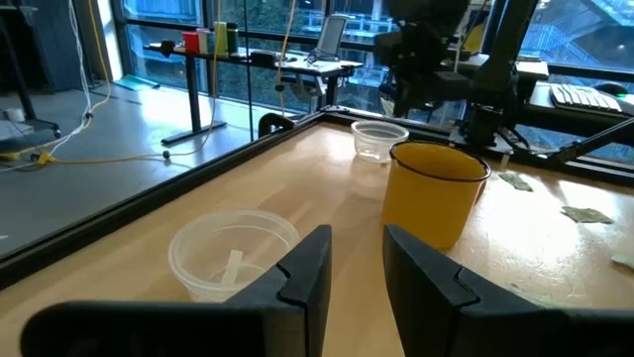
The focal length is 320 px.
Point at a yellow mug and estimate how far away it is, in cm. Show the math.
Position in the image: (421, 214)
Edge pixels: (390, 171), (471, 209)
Span in the image = √((471 − 390)² + (209 − 171)²) = 89 px
Real span ≈ 9.7 cm
Depth = focal length × real span ÷ span in the image = 320 × 9.7 ÷ 89 = 34.9 cm
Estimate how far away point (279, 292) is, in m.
0.061
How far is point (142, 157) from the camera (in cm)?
249.0
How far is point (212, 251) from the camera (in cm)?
30.8
